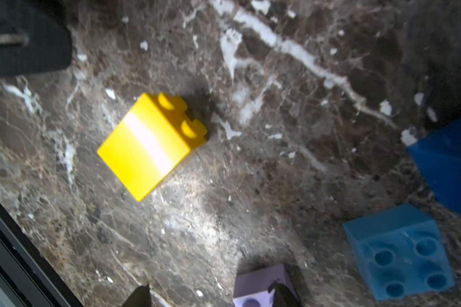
Question: Am I, at my fingertips, closer than 6.6 inches to the large yellow plastic brick at pixel <155, 136>? Reply YES or NO.
Answer: YES

Question: How far left or right of the fingertips is the lilac brick at pixel <253, 300>?
Answer: 1.0 inches right

Question: Which gripper-frame move puts the fingers right at the light-blue brick at pixel <398, 249>?
Answer: 3.4 inches right, 0.6 inches up, 0.5 inches forward

Question: How far above or below the gripper's pointing line is the lilac brick at pixel <253, 300> in the wrist camera image?
Answer: 1.1 inches down

